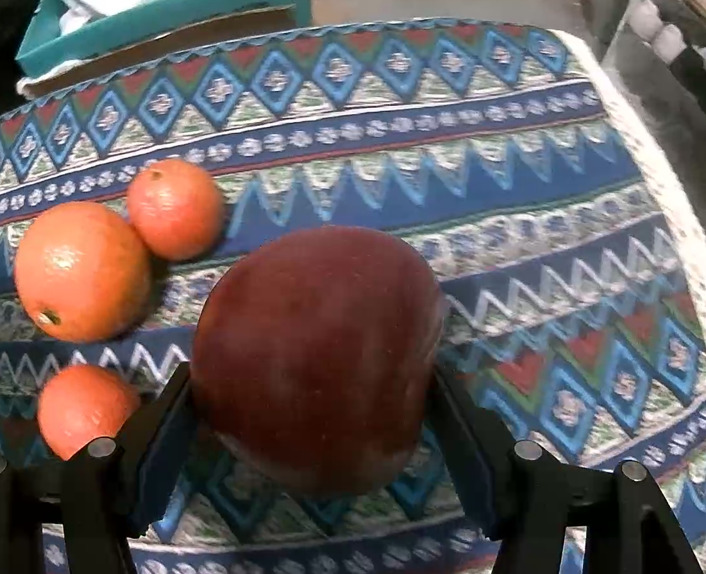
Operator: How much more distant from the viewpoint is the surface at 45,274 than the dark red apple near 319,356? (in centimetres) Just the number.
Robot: 3.5
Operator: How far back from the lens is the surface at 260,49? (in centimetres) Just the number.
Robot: 20.2
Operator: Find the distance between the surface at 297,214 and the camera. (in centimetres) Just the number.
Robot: 18.9
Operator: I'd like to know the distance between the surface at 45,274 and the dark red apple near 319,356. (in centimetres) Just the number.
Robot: 11.7
